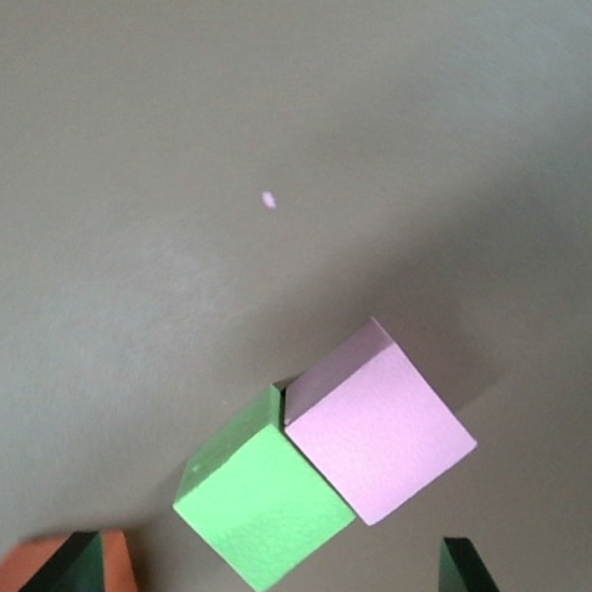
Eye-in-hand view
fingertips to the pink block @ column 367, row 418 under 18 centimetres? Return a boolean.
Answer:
True
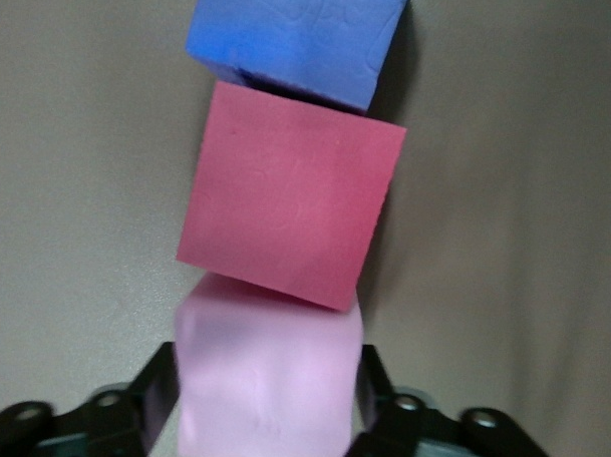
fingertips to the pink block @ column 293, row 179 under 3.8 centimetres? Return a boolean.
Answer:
False
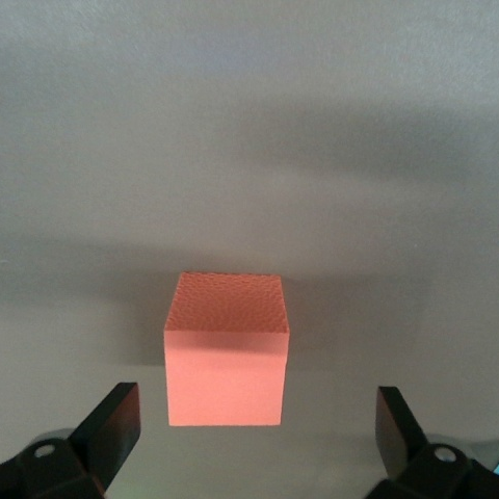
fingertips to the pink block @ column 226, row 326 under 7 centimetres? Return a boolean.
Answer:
True
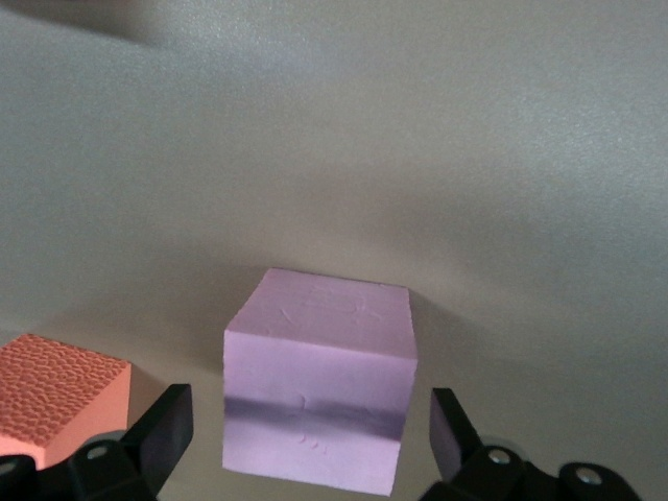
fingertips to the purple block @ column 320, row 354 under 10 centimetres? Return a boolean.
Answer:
True
